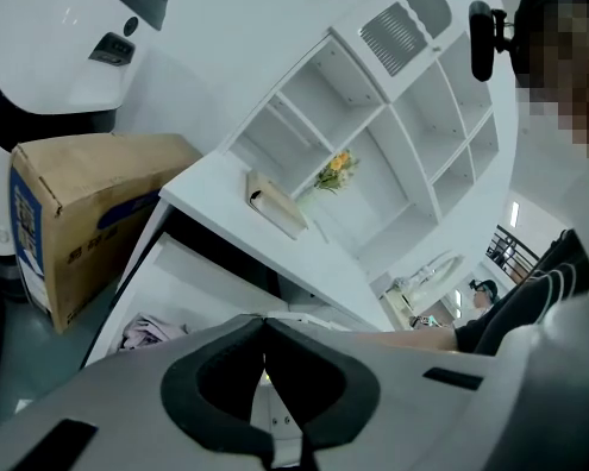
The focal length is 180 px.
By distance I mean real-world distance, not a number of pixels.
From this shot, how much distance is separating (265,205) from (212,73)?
0.67 m

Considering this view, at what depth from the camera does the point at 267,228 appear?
0.37 metres

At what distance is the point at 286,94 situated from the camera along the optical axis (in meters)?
0.64

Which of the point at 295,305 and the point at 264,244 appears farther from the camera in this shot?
the point at 295,305

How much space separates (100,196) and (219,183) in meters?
0.23

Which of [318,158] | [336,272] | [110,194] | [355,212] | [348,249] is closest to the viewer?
[110,194]

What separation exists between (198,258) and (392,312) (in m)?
1.64

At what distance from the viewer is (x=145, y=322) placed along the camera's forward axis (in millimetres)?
179

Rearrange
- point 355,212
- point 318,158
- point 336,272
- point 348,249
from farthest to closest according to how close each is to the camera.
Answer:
point 348,249 → point 355,212 → point 318,158 → point 336,272

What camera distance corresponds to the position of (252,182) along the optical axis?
449mm

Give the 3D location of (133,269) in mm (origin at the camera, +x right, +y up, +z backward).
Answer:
(-262, -59, -223)

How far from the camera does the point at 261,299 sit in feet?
1.41

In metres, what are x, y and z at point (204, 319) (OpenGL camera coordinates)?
(-0.182, -0.177, -0.322)

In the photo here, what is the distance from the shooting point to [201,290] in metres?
0.35

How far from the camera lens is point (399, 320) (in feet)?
4.45

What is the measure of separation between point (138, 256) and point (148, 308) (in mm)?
98

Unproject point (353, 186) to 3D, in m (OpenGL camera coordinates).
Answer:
(0.329, 0.268, -0.966)

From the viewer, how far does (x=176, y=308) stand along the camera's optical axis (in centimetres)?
28.5

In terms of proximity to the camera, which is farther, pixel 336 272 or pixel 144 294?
pixel 336 272

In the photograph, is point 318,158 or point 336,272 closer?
point 336,272

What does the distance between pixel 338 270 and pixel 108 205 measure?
0.66 metres

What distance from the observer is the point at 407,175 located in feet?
2.81

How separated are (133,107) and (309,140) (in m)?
0.82
